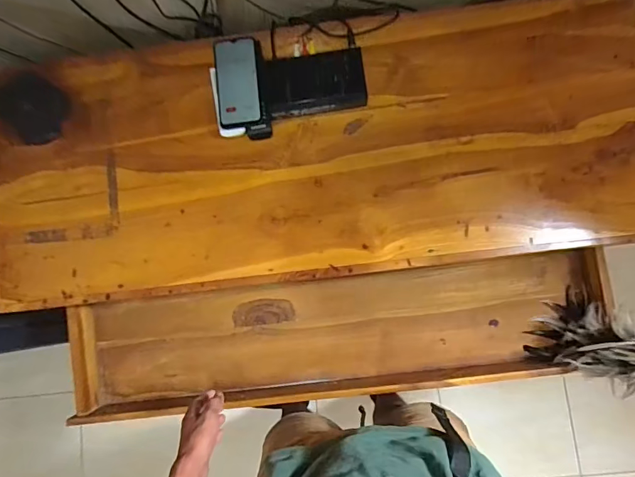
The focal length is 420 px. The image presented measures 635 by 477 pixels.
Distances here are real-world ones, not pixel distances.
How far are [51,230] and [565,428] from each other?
5.130 ft

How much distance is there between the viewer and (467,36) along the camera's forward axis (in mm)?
738

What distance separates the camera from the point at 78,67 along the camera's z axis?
2.557ft

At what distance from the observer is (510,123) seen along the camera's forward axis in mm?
716

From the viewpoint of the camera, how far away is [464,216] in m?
0.712

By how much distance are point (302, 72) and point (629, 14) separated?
0.582 m

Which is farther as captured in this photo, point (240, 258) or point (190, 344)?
point (190, 344)

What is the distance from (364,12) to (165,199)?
0.495m

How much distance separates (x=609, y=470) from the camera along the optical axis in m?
1.347

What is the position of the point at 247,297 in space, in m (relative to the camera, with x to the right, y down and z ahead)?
(-0.140, 0.119, 0.836)

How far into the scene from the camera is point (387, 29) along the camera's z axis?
2.427ft

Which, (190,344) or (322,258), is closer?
(322,258)

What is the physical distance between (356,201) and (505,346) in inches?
16.37

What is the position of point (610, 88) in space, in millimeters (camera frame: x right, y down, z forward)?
(497, -254, 708)

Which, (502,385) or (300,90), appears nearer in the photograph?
(300,90)

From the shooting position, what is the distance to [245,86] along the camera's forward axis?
717 millimetres

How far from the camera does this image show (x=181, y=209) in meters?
0.744

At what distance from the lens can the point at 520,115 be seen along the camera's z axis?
28.09 inches

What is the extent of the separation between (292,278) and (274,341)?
19.6cm

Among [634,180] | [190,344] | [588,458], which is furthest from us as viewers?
[588,458]

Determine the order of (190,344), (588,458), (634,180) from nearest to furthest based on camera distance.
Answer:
(634,180) → (190,344) → (588,458)

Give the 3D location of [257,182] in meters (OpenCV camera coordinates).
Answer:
(-0.105, -0.098, 0.733)

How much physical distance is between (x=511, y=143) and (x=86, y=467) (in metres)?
1.694
